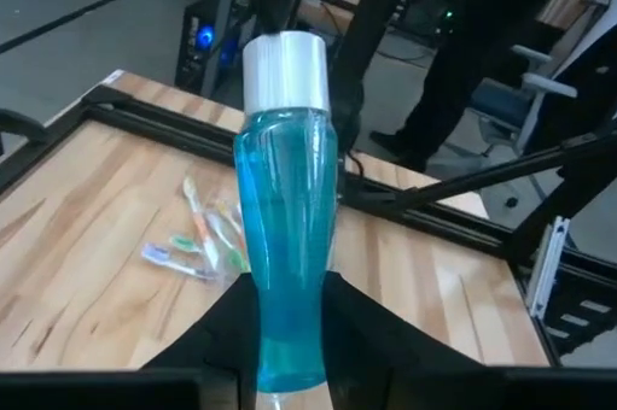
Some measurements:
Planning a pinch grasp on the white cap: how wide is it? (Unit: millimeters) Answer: 20
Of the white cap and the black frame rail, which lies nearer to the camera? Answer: white cap
